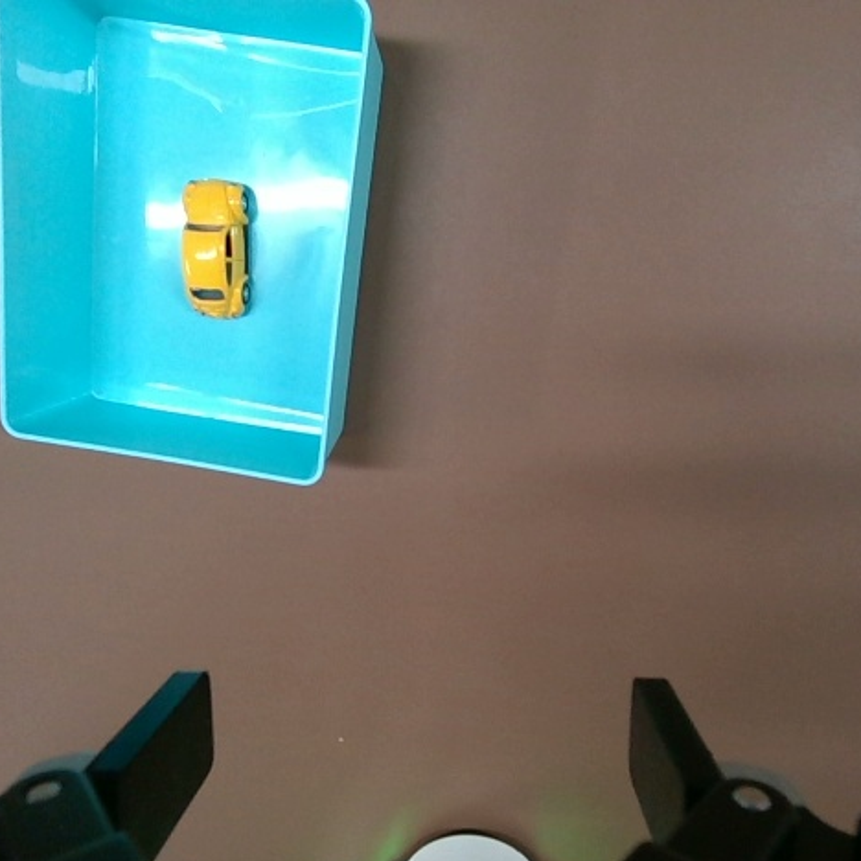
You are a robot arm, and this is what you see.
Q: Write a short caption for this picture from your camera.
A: A yellow toy car rests in a blue plastic bin on a brown surface, seen from above by a robot's gripper.
Q: The bin at pixel (348, 275) within 0.2 m of the fingers' ends? True or false?
A: False
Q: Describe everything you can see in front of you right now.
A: A glossy light blue plastic bin sits at the upper left on a plain brown surface, with a small yellow toy car inside it. Two dark gripper fingers reach in from the bottom corners, and part of a white rounded object shows at the bottom edge between them.
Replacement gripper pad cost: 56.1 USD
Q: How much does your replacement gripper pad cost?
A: 56.1 USD
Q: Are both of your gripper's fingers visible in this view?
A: Yes, a dark finger shows on each side near the bottom of the view.
